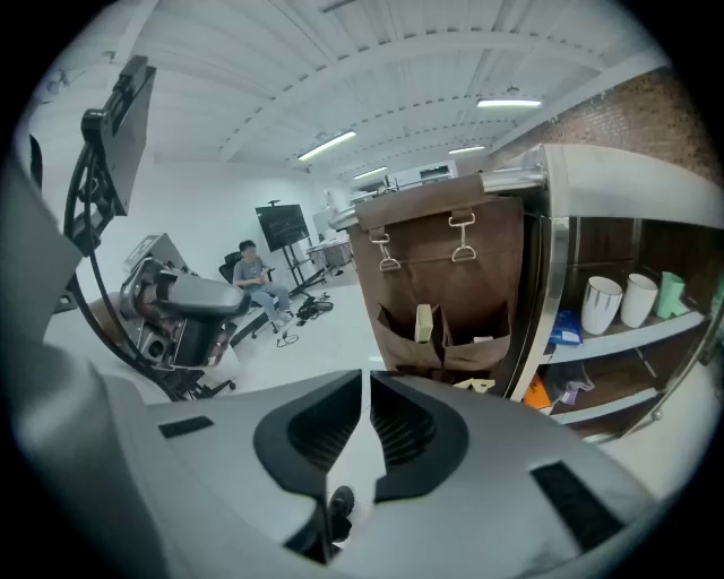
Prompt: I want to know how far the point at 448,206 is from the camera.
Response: 0.17 m

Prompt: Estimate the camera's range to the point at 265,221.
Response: 2.85 m

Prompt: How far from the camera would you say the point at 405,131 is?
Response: 2.98 m

